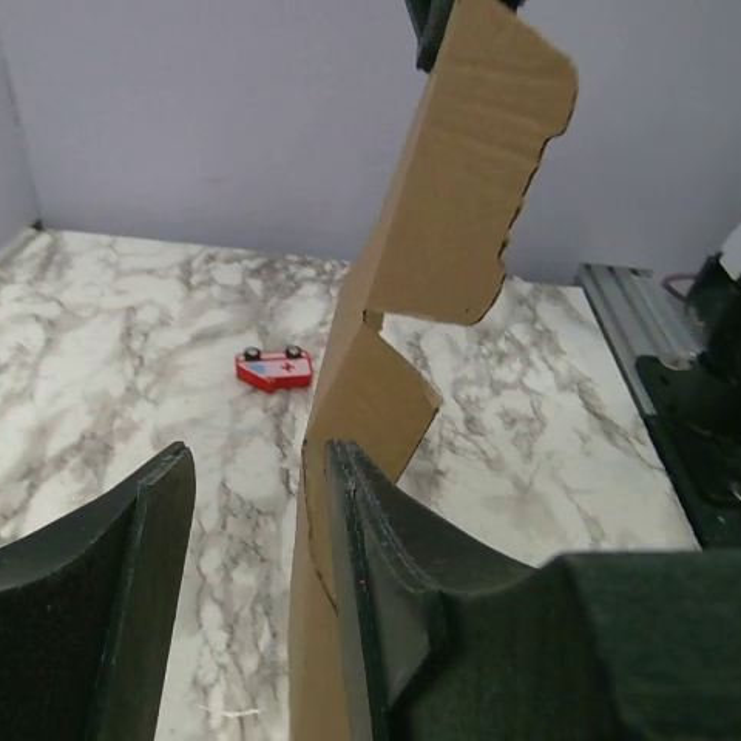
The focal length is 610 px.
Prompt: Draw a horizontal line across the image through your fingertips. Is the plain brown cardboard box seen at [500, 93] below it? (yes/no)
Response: No

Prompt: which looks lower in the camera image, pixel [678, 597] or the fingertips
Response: Pixel [678, 597]

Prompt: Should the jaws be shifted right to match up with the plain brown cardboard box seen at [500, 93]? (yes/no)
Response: Yes

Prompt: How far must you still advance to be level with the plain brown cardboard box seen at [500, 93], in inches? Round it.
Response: 2 in

